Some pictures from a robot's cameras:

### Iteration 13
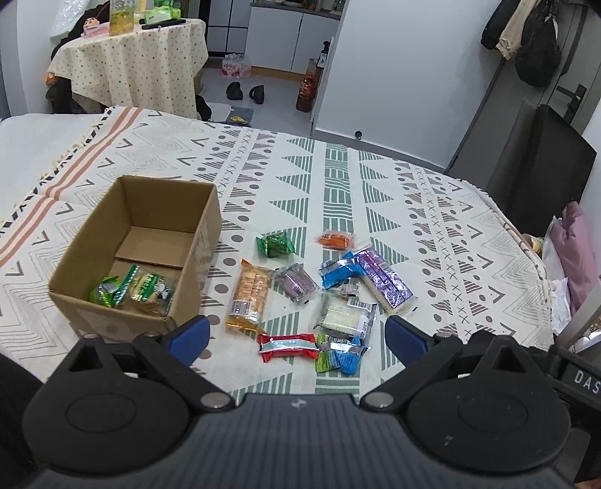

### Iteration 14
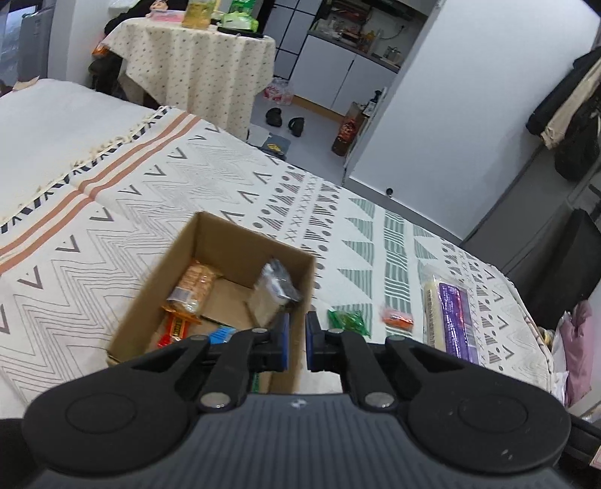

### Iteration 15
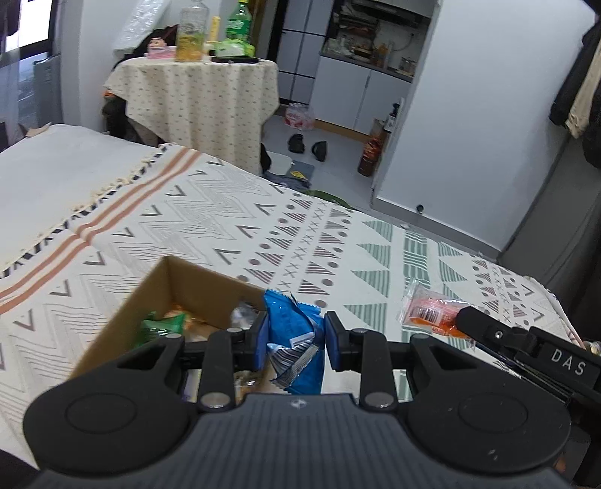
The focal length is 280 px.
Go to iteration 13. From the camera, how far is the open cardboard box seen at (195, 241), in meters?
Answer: ~0.276 m.
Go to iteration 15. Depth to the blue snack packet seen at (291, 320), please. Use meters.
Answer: ~0.138 m.
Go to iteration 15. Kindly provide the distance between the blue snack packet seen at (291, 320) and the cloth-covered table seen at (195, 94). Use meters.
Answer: ~0.757 m.
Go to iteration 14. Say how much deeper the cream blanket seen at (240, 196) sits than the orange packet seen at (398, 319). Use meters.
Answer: ~0.109 m.
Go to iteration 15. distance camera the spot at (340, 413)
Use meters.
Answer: ~0.055 m.
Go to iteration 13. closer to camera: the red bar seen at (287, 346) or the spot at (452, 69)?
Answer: The red bar seen at (287, 346).
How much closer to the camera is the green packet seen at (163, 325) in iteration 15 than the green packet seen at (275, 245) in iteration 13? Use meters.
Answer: 0.149 m.
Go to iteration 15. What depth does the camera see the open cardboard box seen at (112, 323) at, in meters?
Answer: ~0.206 m.
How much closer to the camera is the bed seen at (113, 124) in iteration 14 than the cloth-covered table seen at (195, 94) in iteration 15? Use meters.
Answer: 0.122 m.
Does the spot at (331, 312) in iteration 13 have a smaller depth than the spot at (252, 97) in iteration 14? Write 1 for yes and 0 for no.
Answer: 1
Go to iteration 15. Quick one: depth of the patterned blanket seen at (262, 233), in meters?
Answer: ~0.515 m.
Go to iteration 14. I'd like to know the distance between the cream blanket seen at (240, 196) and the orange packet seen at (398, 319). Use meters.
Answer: ~0.367 m.
